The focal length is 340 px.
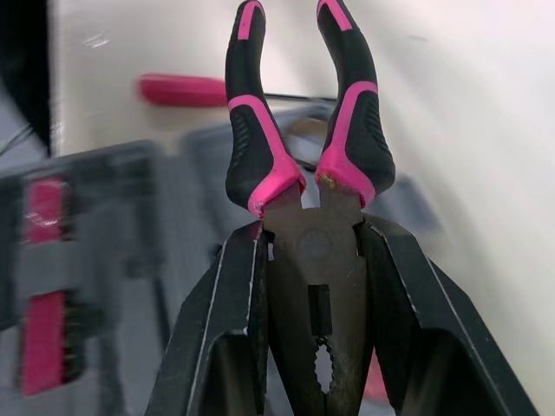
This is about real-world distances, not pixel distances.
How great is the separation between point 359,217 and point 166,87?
0.218 m

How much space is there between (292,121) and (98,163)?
0.442 feet

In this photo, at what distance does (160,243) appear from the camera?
0.654 feet

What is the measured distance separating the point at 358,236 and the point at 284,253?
20 mm

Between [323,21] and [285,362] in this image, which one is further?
[323,21]

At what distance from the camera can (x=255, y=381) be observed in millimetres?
61

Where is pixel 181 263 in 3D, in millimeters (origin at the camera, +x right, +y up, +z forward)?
(-54, -32, 190)

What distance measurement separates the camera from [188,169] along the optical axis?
218 millimetres

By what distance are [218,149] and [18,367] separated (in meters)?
0.161

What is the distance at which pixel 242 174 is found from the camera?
91 millimetres

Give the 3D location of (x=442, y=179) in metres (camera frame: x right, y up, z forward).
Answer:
(0.114, 0.019, 0.229)

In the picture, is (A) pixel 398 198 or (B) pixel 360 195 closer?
(B) pixel 360 195

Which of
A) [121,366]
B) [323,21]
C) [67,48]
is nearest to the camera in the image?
[323,21]

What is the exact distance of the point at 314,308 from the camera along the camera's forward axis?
7.3cm

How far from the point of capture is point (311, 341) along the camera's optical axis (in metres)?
0.071

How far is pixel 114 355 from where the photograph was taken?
170 mm

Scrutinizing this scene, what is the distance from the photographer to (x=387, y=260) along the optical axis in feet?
0.224

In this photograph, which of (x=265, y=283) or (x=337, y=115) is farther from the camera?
(x=337, y=115)

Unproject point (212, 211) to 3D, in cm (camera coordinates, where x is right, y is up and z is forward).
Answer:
(-3.9, -0.2, 20.5)

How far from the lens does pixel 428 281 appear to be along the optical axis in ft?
0.202

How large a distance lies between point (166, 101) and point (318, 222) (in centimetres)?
21.7

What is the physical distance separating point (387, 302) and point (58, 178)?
22.1cm

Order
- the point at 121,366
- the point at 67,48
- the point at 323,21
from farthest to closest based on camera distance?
the point at 67,48
the point at 121,366
the point at 323,21
